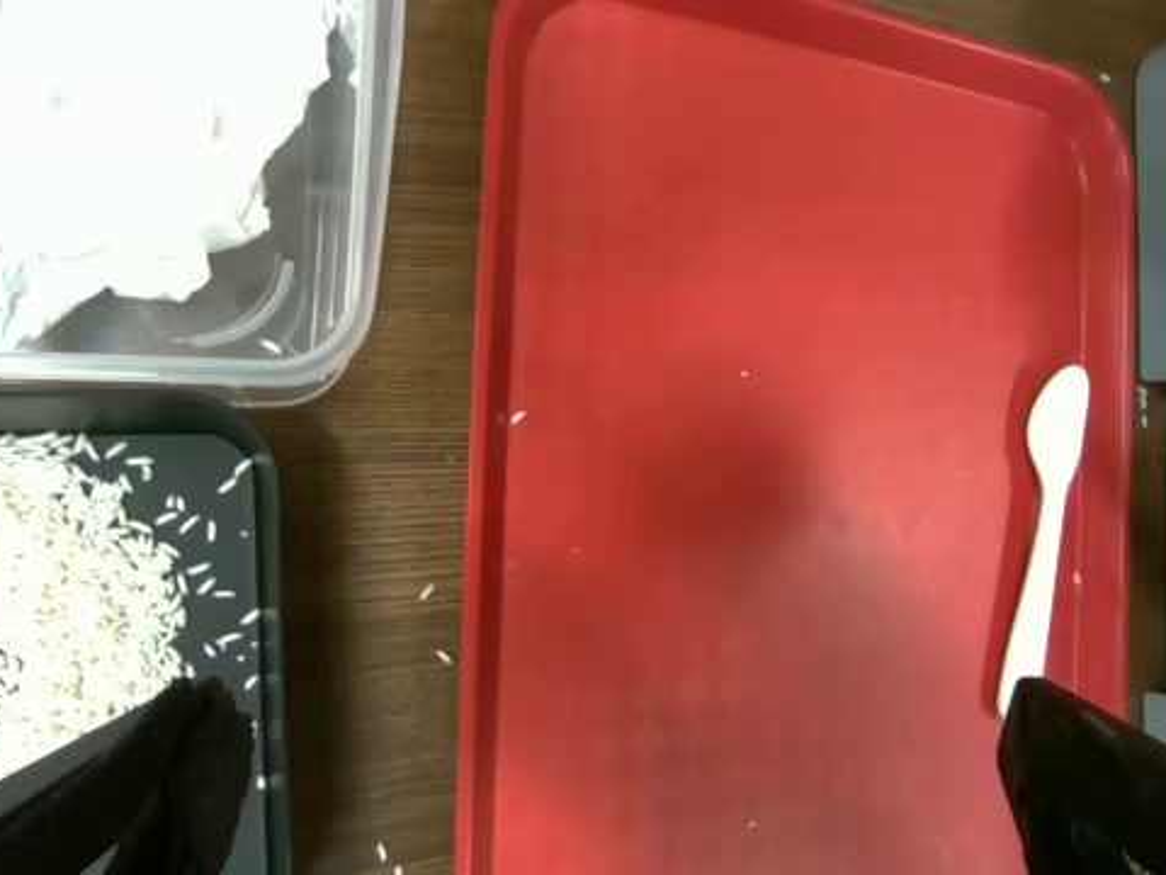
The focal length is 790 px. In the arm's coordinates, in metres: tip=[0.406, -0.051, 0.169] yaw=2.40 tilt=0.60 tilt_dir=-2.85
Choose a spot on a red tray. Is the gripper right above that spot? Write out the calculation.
Red tray: at (805, 271)
Where the gripper would land: (443, 564)
Error right in the picture ~ 0.139 m
Error up in the picture ~ 0.114 m
Picture right, in the arm's axes = (cos(yaw), sin(yaw)) = (cos(2.40), sin(2.40)) = (-0.737, 0.675)
Picture up, in the arm's axes = (-sin(yaw), cos(yaw)) = (-0.675, -0.737)
Move = error right * picture right + error up * picture up = 0.139 * (-0.737, 0.675) + 0.114 * (-0.675, -0.737) = (-0.179, 0.010) m
Goal = tip + move = (0.406, -0.051) + (-0.179, 0.010) = (0.227, -0.041) m
Distance to move = sqrt((-0.179)**2 + 0.010**2) = 0.179 m
Lined up (within 0.02 m)? 0.179 >= 0.02, so no
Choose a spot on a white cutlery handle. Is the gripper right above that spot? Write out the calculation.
White cutlery handle: at (1031, 621)
Where the gripper would land: (443, 564)
Error right in the picture ~ 0.251 m
Error up in the picture ~ -0.029 m
Picture right, in the arm's axes = (cos(yaw), sin(yaw)) = (cos(2.40), sin(2.40)) = (-0.737, 0.675)
Picture up, in the arm's axes = (-sin(yaw), cos(yaw)) = (-0.675, -0.737)
Move = error right * picture right + error up * picture up = 0.251 * (-0.737, 0.675) + (-0.029) * (-0.675, -0.737) = (-0.165, 0.191) m
Goal = tip + move = (0.406, -0.051) + (-0.165, 0.191) = (0.241, 0.140) m
Distance to move = sqrt((-0.165)**2 + 0.191**2) = 0.252 m
Lined up (within 0.02 m)? 0.252 >= 0.02, so no
